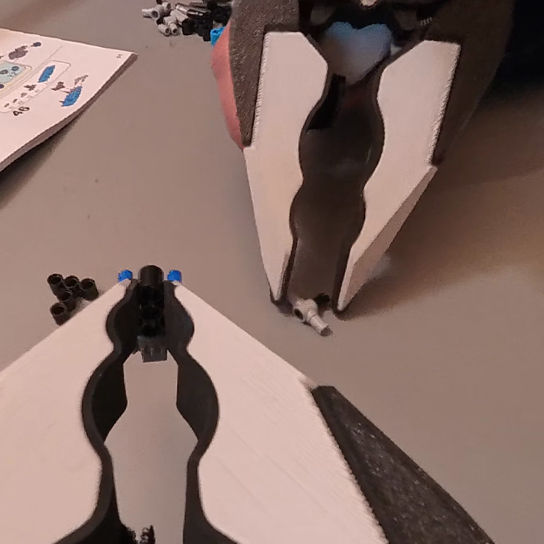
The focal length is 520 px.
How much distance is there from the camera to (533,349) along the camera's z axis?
0.23 metres

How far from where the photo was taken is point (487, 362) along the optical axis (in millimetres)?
224

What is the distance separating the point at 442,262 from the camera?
0.26 meters

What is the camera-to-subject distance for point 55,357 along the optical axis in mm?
94

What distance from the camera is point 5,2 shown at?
0.42m

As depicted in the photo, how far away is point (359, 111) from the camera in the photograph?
325 millimetres

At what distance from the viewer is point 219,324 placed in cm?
11.3

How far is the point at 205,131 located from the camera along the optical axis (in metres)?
0.32

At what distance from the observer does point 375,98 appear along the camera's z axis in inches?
8.35
